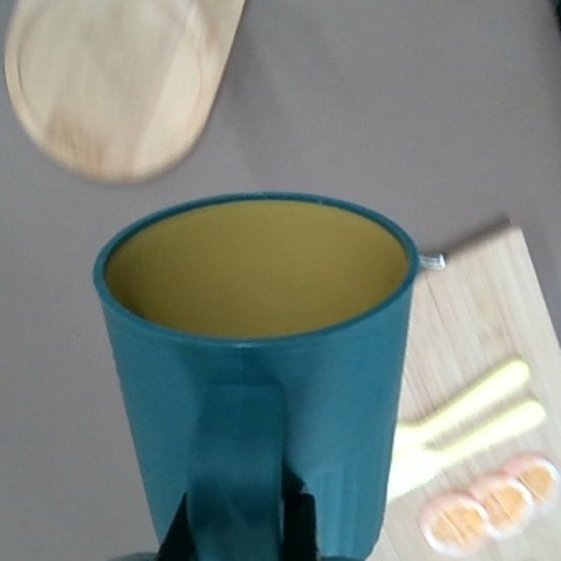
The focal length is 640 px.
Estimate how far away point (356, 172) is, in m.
0.48
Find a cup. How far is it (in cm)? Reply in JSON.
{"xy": [257, 306], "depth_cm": 20.4}
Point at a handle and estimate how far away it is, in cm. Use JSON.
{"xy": [239, 442], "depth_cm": 11.9}
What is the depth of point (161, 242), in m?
0.18
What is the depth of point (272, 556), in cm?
12.1
